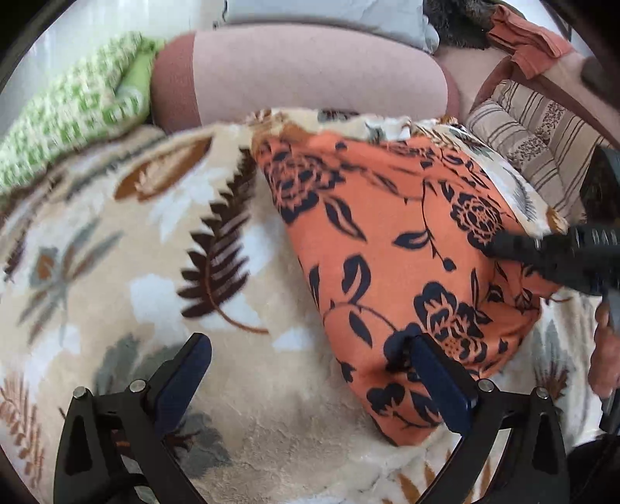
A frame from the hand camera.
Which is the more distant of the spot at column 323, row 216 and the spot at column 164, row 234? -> the spot at column 164, row 234
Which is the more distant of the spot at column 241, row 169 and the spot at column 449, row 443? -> the spot at column 241, row 169
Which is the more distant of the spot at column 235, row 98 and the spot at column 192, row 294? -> the spot at column 235, row 98
